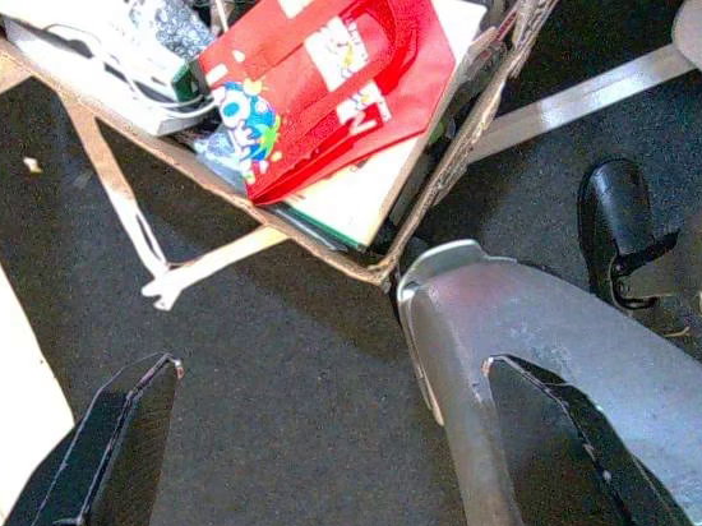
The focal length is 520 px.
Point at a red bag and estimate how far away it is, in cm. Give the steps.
Pixel: (319, 83)
Opposite edges: (223, 119), (441, 30)
Size in the image = √((441 - 223)² + (119 - 30)²) = 235 px
Physical size ≈ 19.7 cm
Distance = focal length · physical size / size in the image = 520 · 19.7 / 235 = 43.6 cm
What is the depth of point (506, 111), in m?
0.55
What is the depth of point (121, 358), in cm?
66.1
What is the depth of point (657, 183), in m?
0.55
